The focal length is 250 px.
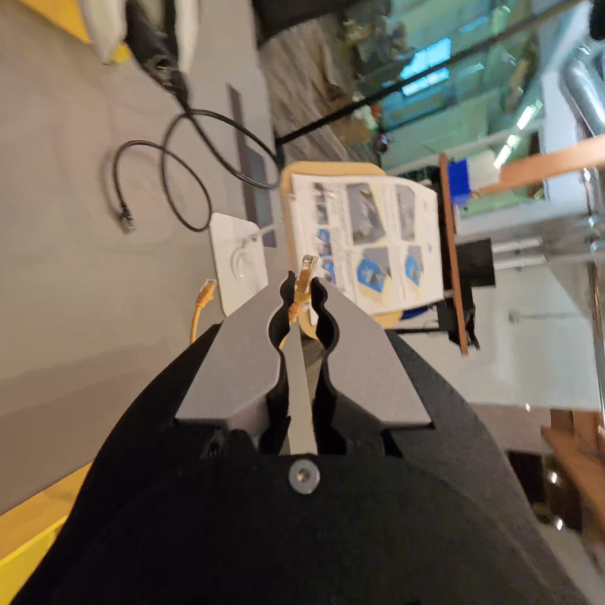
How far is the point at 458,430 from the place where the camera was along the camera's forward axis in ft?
0.20

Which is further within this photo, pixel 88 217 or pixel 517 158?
pixel 517 158

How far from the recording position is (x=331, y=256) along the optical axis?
0.49 metres

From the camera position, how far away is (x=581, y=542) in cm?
489.0

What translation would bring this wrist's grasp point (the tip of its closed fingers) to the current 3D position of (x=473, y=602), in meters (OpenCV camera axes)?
(0.024, 0.058, -0.116)

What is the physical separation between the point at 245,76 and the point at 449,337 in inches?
70.77

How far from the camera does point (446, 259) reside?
161.1 centimetres

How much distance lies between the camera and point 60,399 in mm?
286

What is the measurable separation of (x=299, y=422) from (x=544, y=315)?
4530 mm

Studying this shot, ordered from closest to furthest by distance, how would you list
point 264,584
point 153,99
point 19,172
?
point 264,584 → point 19,172 → point 153,99

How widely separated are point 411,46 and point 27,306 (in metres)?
7.09

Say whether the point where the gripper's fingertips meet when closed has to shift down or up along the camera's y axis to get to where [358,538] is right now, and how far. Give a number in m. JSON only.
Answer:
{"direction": "down", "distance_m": 0.054}

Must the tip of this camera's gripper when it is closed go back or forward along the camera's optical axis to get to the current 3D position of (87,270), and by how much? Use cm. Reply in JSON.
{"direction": "forward", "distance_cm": 16.8}

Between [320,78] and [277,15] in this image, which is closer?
[277,15]

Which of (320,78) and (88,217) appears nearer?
(88,217)

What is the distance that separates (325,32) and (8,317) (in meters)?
5.27

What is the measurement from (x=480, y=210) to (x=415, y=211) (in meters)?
4.08

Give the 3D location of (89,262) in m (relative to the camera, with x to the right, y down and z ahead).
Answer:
(-0.272, -0.051, 0.324)

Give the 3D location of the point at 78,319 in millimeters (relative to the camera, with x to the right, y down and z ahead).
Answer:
(-272, 20, 308)

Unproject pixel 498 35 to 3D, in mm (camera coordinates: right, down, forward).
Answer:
(1001, -1365, 1299)

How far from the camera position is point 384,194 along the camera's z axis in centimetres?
52.9

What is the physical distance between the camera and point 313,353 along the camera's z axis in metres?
2.41

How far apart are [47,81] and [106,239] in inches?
7.48

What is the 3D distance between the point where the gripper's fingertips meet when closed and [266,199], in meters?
0.62

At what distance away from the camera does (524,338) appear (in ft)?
12.35

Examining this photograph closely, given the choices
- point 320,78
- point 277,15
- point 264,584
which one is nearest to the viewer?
point 264,584

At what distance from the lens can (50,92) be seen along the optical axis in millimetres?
308
